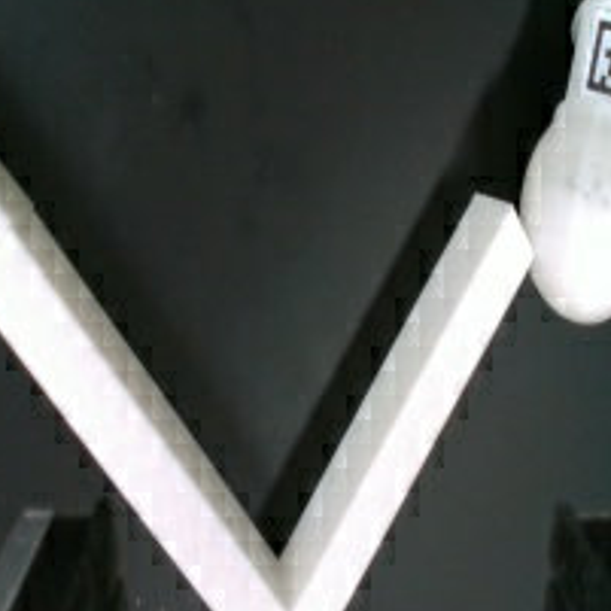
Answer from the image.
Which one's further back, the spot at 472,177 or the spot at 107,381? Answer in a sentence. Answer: Between the spot at 472,177 and the spot at 107,381, the more distant from the lens is the spot at 472,177.
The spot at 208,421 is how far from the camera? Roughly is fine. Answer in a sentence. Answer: From the look of it, the spot at 208,421 is 24 centimeters from the camera.
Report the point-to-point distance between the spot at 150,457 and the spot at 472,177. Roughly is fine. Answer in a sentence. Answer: Taking depth into account, the spot at 150,457 and the spot at 472,177 are 18 centimeters apart.
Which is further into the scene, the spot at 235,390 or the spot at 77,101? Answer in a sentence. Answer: For the spot at 235,390 versus the spot at 77,101, the deeper object is the spot at 235,390.
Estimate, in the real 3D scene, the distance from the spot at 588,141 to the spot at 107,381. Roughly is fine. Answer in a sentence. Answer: The distance of the spot at 588,141 from the spot at 107,381 is about 22 centimeters.
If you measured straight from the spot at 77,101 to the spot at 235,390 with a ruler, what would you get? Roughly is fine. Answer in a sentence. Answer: From the spot at 77,101 to the spot at 235,390 it is 10 centimeters.
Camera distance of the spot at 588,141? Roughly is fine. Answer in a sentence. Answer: The distance from the camera to the spot at 588,141 is 22 centimeters.
